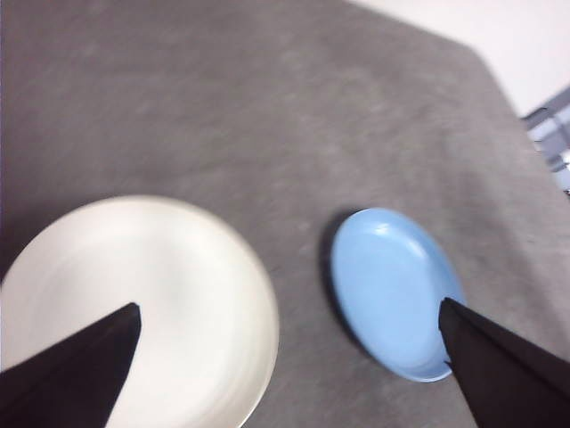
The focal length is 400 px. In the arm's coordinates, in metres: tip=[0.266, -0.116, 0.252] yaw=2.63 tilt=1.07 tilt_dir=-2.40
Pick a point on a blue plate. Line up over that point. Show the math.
Blue plate: at (392, 290)
Spot straight below the gripper: (131, 426)
Gap right in the image: about 0.261 m
Gap up in the image: about 0.159 m
Image right, in the arm's axes = (cos(yaw), sin(yaw)) = (cos(2.63), sin(2.63)) = (-0.872, 0.490)
Image up, in the arm's axes = (-sin(yaw), cos(yaw)) = (-0.490, -0.872)
Move = gap right * image right + gap up * image up = 0.261 * (-0.872, 0.490) + 0.159 * (-0.490, -0.872) = (-0.306, -0.011) m
Target = tip + move = (0.266, -0.116) + (-0.306, -0.011) = (-0.040, -0.127) m
Distance to move = sqrt((-0.306)^2 + (-0.011)^2) = 0.306 m
Already lined up (within 0.02 m)? 0.306 >= 0.02, so no
